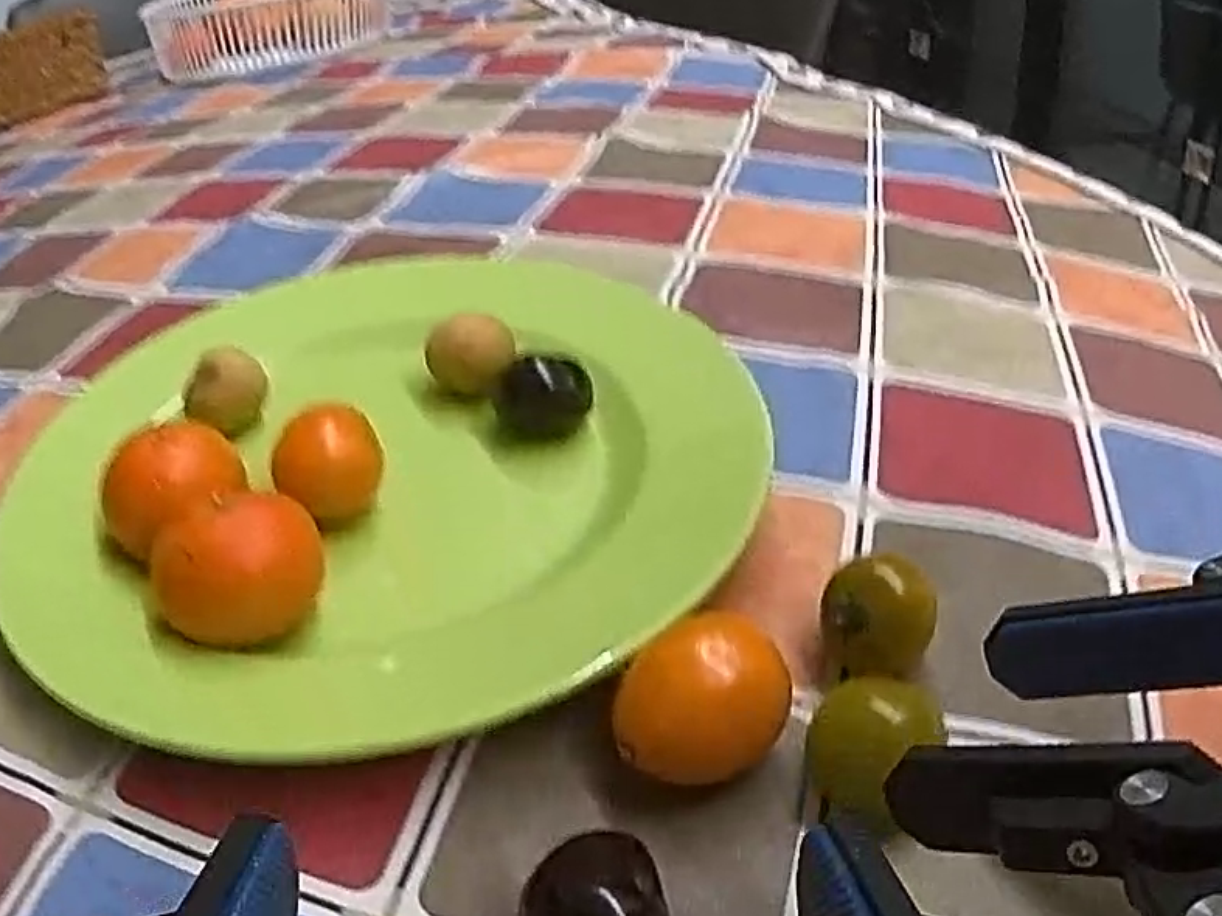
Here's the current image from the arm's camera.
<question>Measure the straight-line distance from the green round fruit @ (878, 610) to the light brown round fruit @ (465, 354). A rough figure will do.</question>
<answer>15 cm.</answer>
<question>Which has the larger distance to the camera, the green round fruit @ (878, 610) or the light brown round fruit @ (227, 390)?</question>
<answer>The light brown round fruit.</answer>
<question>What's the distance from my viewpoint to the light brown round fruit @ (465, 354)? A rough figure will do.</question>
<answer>28 cm.</answer>
